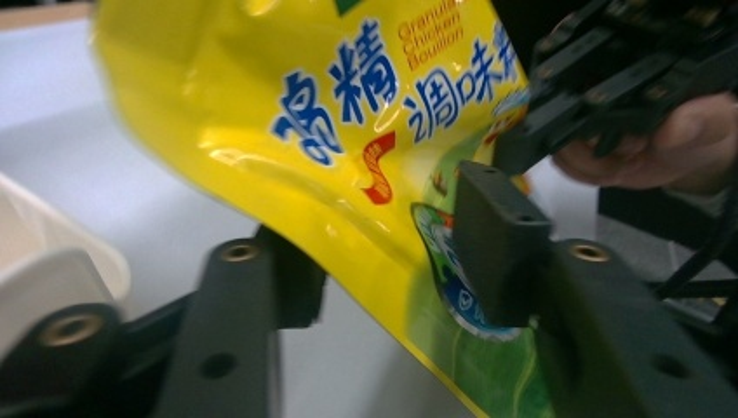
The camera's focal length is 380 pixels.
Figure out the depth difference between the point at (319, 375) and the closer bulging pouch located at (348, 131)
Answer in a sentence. The point at (319, 375) sits deeper in the scene than the bulging pouch located at (348, 131), by 5.6 centimetres.
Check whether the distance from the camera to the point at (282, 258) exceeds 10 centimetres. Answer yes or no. No.
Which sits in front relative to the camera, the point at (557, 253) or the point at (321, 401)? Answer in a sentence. In this photo, of the point at (557, 253) and the point at (321, 401), the one closer to the camera is the point at (557, 253).
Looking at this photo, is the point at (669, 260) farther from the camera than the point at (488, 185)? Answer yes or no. Yes.
